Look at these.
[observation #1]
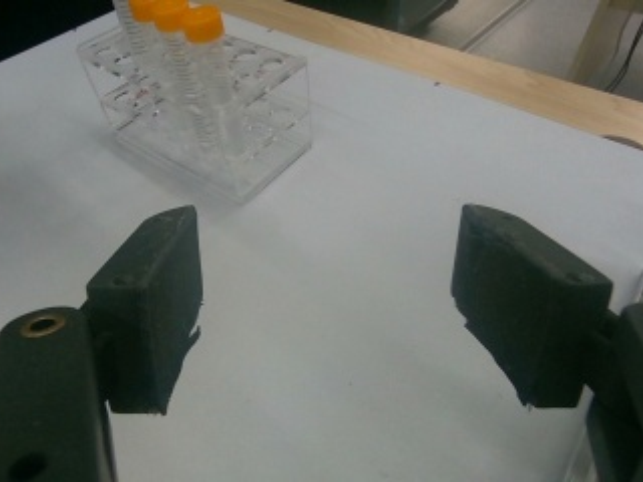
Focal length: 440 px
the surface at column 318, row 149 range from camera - 13.3 inches.
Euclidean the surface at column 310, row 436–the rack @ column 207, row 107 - 7.5 inches.
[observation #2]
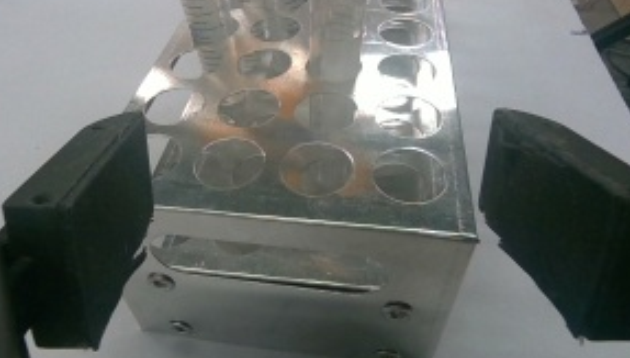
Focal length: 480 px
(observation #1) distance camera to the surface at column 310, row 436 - 8.0 inches.
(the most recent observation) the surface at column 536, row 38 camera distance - 12.2 inches.
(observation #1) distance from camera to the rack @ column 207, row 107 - 10.2 inches.
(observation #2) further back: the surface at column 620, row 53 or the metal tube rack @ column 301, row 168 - The surface at column 620, row 53.
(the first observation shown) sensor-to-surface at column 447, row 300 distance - 9.8 inches.
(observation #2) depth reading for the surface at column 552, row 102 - 10.5 inches.
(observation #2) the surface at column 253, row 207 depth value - 4.7 inches.
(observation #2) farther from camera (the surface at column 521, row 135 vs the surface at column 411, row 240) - The surface at column 411, row 240.
